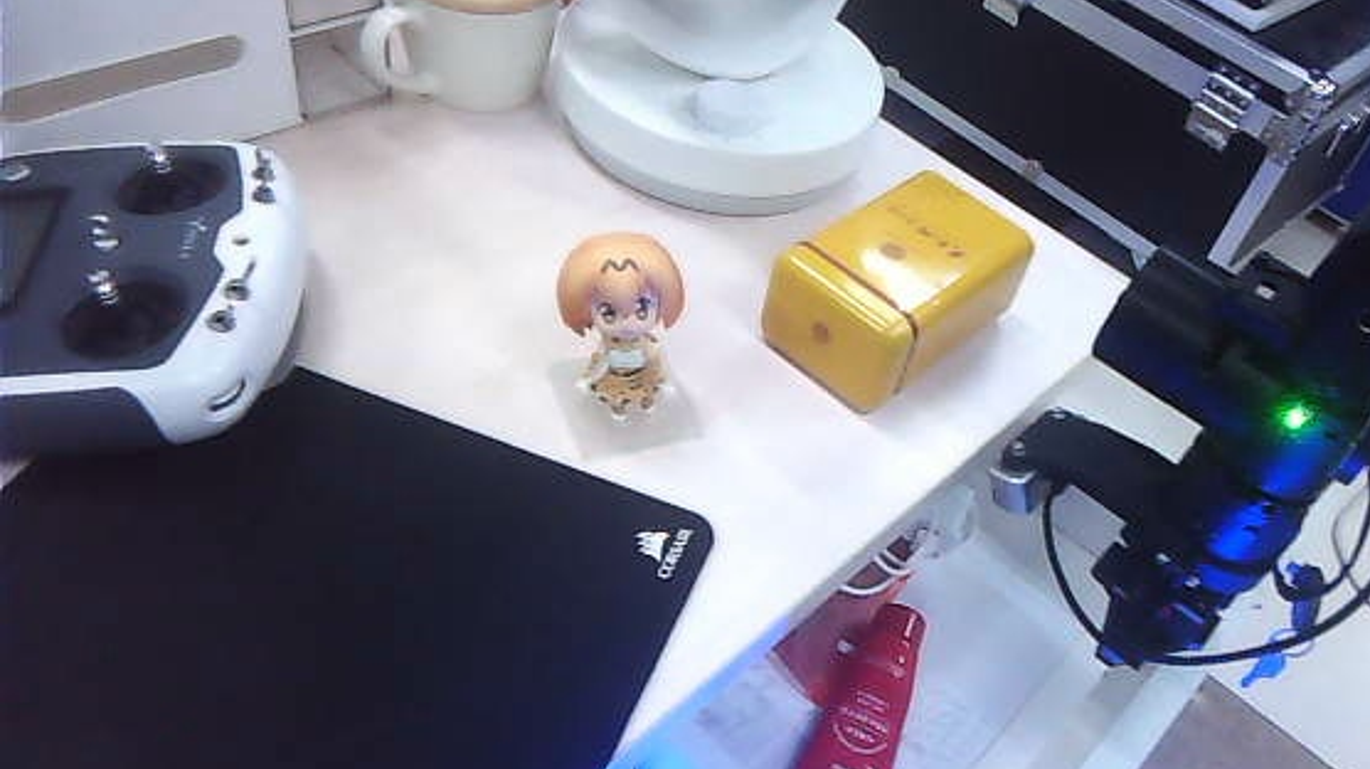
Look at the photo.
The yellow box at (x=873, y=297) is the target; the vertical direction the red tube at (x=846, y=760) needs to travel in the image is up.
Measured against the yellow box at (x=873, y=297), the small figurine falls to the left in the image.
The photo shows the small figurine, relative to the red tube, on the left.
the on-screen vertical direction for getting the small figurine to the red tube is down
